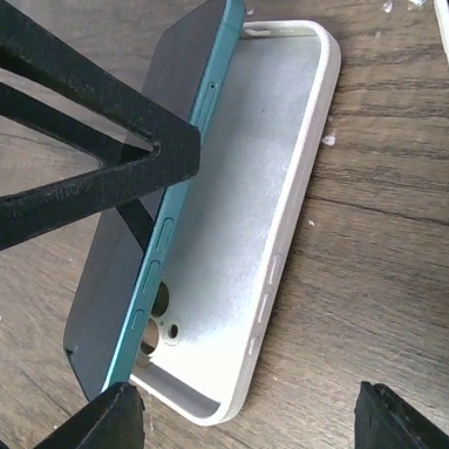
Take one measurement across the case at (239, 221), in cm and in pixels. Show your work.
Real span: about 15.8 cm
Opposite edges: (180, 413), (301, 21)
Apparent span = sqrt((301 - 180)^2 + (413 - 21)^2) = 410 px
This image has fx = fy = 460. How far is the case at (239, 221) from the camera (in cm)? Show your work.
Depth = focal length * real span / apparent span = 460 * 15.8 / 410 = 17.7 cm
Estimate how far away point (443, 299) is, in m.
0.137
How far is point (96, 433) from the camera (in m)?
0.070
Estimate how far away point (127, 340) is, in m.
0.146
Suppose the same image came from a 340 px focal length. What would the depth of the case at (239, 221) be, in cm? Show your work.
Depth = focal length * real span / apparent span = 340 * 15.8 / 410 = 13.1 cm
